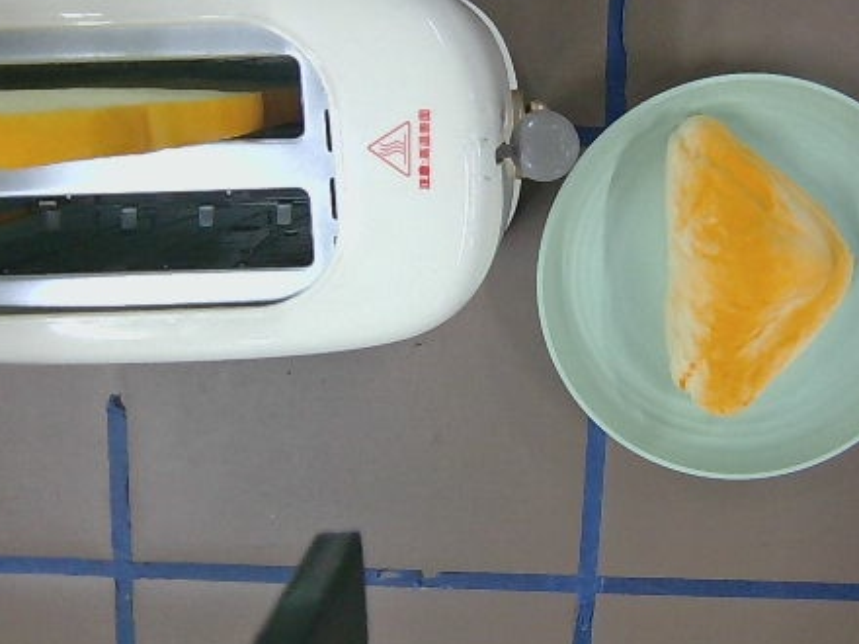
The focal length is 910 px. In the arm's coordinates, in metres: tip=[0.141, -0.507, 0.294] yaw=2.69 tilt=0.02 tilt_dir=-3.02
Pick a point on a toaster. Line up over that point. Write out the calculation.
Toaster: at (334, 229)
Where the gripper would land: (580, 279)
Offset right in the picture: about -0.083 m
Offset up in the picture: about 0.043 m
Picture right, in the arm's axes = (cos(yaw), sin(yaw)) = (cos(2.69), sin(2.69)) = (-0.900, 0.436)
Picture up, in the arm's axes = (-sin(yaw), cos(yaw)) = (-0.436, -0.900)
Move = offset right * picture right + offset up * picture up = -0.083 * (-0.900, 0.436) + 0.043 * (-0.436, -0.900) = (0.056, -0.075) m
Goal = tip + move = (0.141, -0.507) + (0.056, -0.075) = (0.197, -0.582) m
Distance to move = sqrt(0.056^2 + (-0.075)^2) = 0.094 m
Lined up before the move (within 0.02 m)? 0.094 >= 0.02, so no
